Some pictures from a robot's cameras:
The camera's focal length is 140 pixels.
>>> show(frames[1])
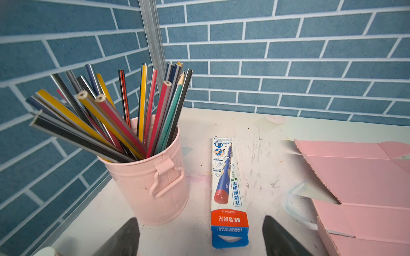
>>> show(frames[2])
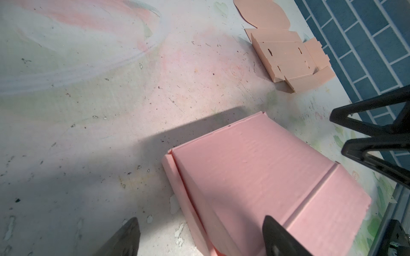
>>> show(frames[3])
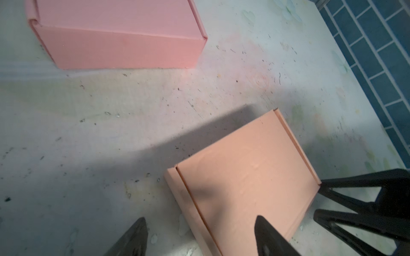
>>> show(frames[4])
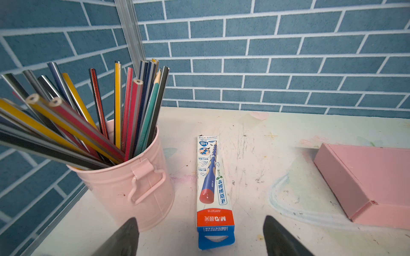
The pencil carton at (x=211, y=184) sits 14cm from the gripper's fingertips.
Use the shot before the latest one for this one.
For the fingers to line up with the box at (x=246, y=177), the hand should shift 5cm right.
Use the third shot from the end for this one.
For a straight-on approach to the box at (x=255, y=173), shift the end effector 5cm right and 0cm up.
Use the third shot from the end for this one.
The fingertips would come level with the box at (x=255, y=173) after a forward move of 4cm.
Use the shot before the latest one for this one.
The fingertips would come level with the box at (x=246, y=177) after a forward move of 4cm.
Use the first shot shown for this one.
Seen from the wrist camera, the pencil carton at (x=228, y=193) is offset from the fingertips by 5cm right.
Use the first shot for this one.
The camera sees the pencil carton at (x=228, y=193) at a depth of 22cm.
